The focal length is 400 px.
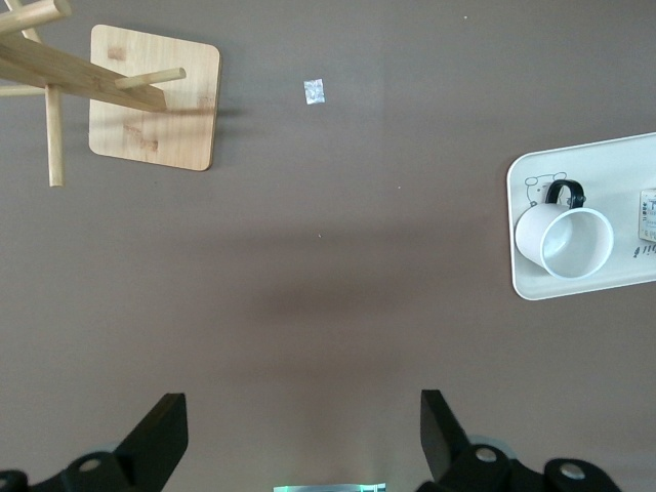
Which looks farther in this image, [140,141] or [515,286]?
[515,286]

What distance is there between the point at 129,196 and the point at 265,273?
21.7 centimetres

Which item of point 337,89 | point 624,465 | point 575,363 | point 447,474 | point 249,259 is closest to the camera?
point 447,474

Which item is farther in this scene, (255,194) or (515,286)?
(515,286)

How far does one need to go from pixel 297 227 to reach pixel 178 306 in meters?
0.22

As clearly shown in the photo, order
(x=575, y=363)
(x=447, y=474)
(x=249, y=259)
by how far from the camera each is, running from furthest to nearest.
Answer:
1. (x=575, y=363)
2. (x=249, y=259)
3. (x=447, y=474)

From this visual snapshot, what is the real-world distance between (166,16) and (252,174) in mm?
222

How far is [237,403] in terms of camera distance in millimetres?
631

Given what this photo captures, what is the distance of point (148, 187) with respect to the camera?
1.800 feet

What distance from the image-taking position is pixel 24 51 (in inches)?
10.18

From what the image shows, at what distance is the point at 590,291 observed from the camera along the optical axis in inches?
23.71

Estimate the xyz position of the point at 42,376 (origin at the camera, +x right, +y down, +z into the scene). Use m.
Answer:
(-0.448, 0.196, 0.611)

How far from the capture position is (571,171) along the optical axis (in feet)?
1.83

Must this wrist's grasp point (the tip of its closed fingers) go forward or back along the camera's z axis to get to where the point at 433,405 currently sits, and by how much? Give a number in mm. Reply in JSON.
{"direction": "back", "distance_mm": 30}

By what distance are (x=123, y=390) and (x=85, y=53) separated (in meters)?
0.49

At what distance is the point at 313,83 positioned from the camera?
523 millimetres

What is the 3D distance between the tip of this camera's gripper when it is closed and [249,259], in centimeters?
42.9

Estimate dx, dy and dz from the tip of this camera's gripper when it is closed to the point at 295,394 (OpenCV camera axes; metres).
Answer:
(-0.046, 0.166, 0.466)

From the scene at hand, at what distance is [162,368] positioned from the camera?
61.3cm

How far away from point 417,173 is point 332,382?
13.61 inches

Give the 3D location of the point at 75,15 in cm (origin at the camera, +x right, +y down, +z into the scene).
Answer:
(-32.2, -29.6, 49.7)

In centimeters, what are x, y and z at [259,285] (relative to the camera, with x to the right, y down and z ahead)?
(-10.5, 5.2, 58.6)

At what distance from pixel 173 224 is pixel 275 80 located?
0.799 feet

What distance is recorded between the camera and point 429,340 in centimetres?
61.5

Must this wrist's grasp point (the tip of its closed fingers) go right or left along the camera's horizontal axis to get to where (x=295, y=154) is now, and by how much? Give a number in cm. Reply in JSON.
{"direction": "left", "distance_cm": 3.8}

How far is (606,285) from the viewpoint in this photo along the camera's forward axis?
60.0 cm

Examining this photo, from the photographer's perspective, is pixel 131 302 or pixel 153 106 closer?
pixel 153 106
